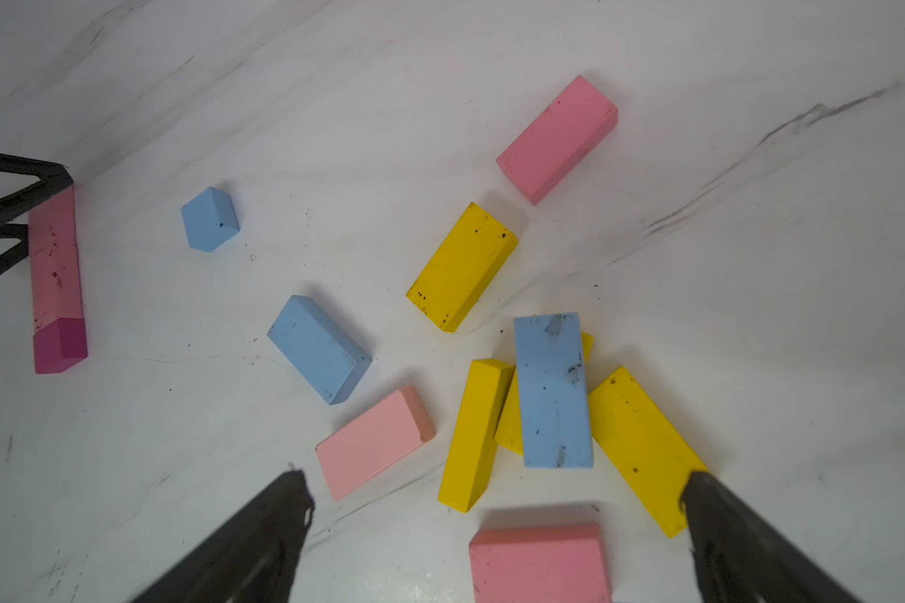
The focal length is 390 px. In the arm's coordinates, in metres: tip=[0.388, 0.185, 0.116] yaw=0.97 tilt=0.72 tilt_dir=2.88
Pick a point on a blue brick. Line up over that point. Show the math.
Blue brick: pixel (552, 390)
Where the gripper would land: (541, 443)
Gap right in the image ≈ 0.005 m
Gap up in the image ≈ 0.021 m
Image right, in the arm's axes = (cos(yaw), sin(yaw)) = (cos(0.97), sin(0.97)) = (0.565, 0.825)
Image up, in the arm's axes = (-sin(yaw), cos(yaw)) = (-0.825, 0.565)
Move = gap right × image right + gap up × image up = 0.005 × (0.565, 0.825) + 0.021 × (-0.825, 0.565) = (-0.015, 0.016) m
Target = tip + move = (0.388, 0.185) + (-0.015, 0.016) = (0.373, 0.201) m
Length of the move = √((-0.015)² + 0.016²) = 0.022 m
Lined up before the move (within 0.02 m)? 0.022 ≥ 0.02, so no
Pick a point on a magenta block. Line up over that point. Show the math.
Magenta block: pixel (59, 344)
Where the gripper would land: (541, 443)
Gap right in the image ≈ -0.354 m
Gap up in the image ≈ 0.040 m
Image right, in the arm's axes = (cos(yaw), sin(yaw)) = (cos(0.97), sin(0.97)) = (0.565, 0.825)
Image up, in the arm's axes = (-sin(yaw), cos(yaw)) = (-0.825, 0.565)
Move = gap right × image right + gap up × image up = -0.354 × (0.565, 0.825) + 0.040 × (-0.825, 0.565) = (-0.233, -0.269) m
Target = tip + move = (0.388, 0.185) + (-0.233, -0.269) = (0.155, -0.084) m
Length of the move = √((-0.233)² + (-0.269)²) = 0.356 m
Lined up before the move (within 0.02 m)? 0.356 ≥ 0.02, so no
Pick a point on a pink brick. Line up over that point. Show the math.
Pink brick: pixel (542, 569)
Where the gripper would land: (541, 443)
Gap right in the image ≈ -0.003 m
Gap up in the image ≈ -0.053 m
Image right, in the arm's axes = (cos(yaw), sin(yaw)) = (cos(0.97), sin(0.97)) = (0.565, 0.825)
Image up, in the arm's axes = (-sin(yaw), cos(yaw)) = (-0.825, 0.565)
Move = gap right × image right + gap up × image up = -0.003 × (0.565, 0.825) + (-0.053) × (-0.825, 0.565) = (0.042, -0.032) m
Target = tip + move = (0.388, 0.185) + (0.042, -0.032) = (0.430, 0.153) m
Length of the move = √(0.042² + (-0.032)²) = 0.053 m
Lined up before the move (within 0.02 m)? 0.053 ≥ 0.02, so no
